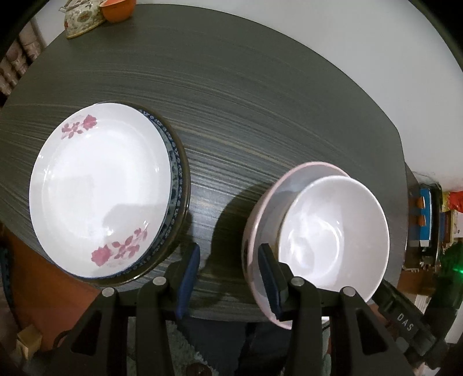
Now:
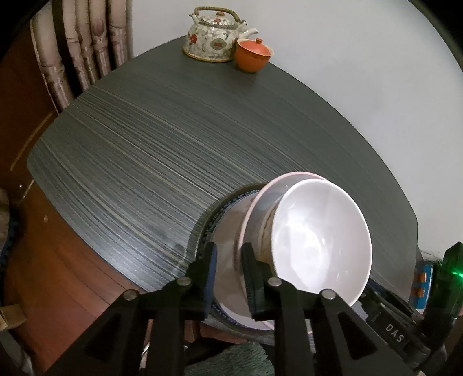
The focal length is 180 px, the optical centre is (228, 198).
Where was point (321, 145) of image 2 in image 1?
[200, 48]
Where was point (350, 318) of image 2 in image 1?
on the gripper
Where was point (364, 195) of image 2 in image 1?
[288, 90]
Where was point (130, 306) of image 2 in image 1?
on the gripper
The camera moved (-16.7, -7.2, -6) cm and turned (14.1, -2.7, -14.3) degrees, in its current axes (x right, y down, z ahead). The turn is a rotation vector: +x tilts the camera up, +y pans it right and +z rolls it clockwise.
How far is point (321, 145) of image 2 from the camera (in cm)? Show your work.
Same point in image 1: (200, 48)
Lens distortion: too large to triangulate
Depth by eye ≈ 31.3 cm
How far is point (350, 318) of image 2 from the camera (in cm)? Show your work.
Same point in image 1: it moves with the camera, so can't triangulate
Depth by eye ≈ 4.7 cm
